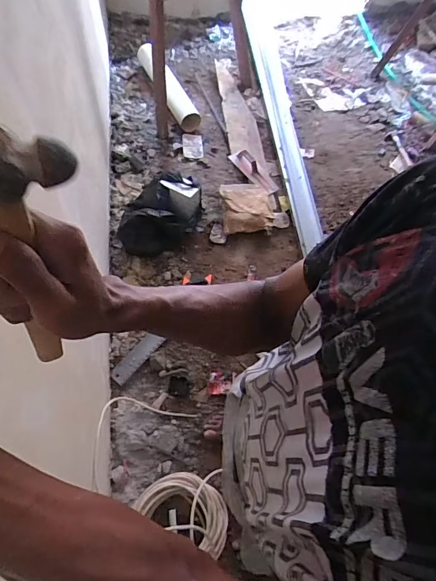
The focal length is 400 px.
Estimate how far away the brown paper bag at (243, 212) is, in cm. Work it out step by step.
Edge pixels: (222, 209), (274, 209)
Real size ≈ 23.4 cm
Size in pixels = 274 − 222 = 52 px
Distance = focal length × real size / size in pixels = 400 × 23.4 / 52 = 180.0 cm
